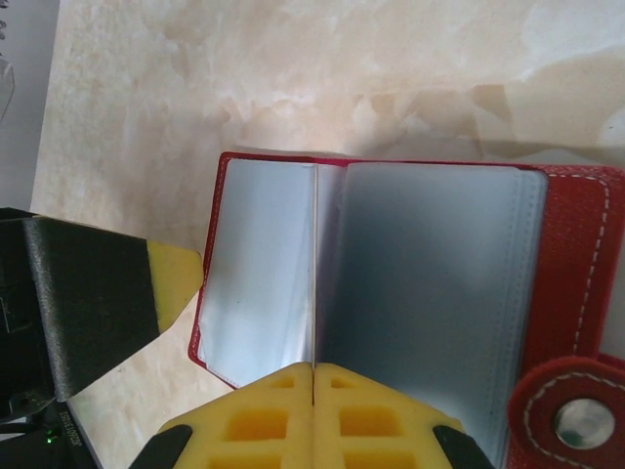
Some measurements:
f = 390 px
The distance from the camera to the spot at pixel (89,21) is 35.3 centimeters.
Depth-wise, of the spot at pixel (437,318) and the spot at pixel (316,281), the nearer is the spot at pixel (437,318).
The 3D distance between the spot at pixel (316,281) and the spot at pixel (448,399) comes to 5.4 centimeters.
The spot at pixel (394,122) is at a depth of 13.1 centimeters.
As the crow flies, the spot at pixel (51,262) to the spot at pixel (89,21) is 33.9 centimeters.
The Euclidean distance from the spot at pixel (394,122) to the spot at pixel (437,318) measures 6.8 centimeters.
